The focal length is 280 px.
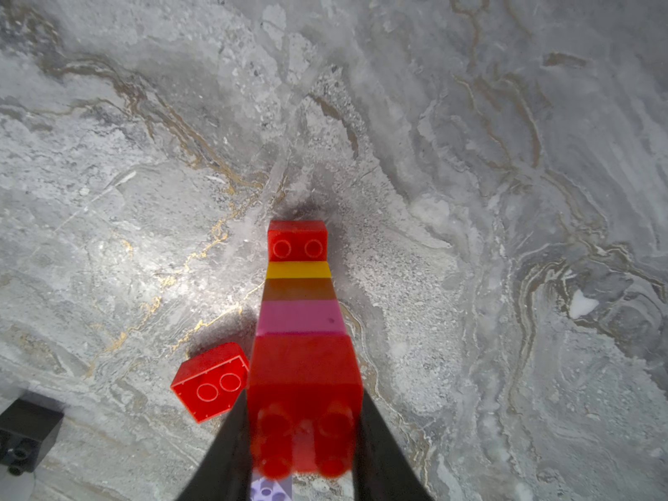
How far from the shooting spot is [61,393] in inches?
6.78

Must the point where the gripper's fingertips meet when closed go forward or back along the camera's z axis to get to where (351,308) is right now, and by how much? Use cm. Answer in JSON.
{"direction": "forward", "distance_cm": 8.7}

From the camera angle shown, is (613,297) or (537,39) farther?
(613,297)

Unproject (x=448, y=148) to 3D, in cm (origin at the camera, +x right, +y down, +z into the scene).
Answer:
(6.0, -5.2, 15.7)

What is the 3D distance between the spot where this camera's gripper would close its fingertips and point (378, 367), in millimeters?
116

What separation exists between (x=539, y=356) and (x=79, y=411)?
32.7 centimetres

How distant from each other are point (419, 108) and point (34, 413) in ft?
0.97

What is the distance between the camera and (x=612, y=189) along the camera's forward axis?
18.2cm

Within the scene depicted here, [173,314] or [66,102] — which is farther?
[173,314]

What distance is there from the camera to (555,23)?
0.478 ft

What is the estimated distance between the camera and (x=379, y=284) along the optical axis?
179mm

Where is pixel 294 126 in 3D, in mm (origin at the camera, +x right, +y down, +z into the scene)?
(-21, -59, 141)

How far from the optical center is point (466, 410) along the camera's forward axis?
0.23 m

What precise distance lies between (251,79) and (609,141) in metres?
0.20

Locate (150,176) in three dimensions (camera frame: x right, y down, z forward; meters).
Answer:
(-0.096, -0.036, 0.137)

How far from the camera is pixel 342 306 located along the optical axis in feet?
0.59

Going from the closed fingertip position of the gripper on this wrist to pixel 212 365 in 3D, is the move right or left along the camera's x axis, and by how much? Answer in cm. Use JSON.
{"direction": "left", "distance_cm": 6.3}

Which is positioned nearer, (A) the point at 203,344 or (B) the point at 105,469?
(A) the point at 203,344

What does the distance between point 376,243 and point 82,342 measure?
192 millimetres

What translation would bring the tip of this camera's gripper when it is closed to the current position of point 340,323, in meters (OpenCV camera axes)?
(0.011, -0.025, 0.007)

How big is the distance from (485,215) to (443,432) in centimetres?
16.4

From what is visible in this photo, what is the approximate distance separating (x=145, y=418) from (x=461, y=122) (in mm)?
268

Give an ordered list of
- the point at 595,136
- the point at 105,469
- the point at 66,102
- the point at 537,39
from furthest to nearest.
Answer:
the point at 105,469, the point at 595,136, the point at 537,39, the point at 66,102

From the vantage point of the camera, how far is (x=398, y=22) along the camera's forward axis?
0.438ft

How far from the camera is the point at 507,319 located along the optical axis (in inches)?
8.02

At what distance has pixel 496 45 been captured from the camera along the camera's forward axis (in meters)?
0.14

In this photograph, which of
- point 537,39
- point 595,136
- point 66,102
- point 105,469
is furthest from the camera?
point 105,469
